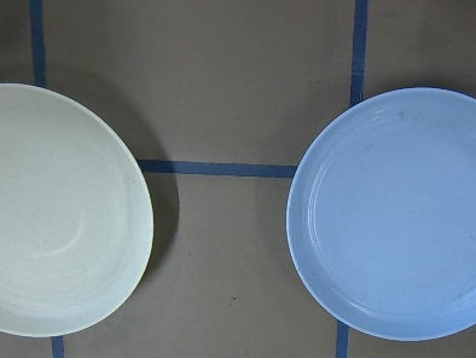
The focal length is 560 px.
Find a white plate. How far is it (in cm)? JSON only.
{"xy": [25, 208], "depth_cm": 45.3}
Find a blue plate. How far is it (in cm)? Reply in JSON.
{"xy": [417, 213], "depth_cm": 45.3}
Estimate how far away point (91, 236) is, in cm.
45.8
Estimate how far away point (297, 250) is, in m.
0.443
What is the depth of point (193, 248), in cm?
46.5
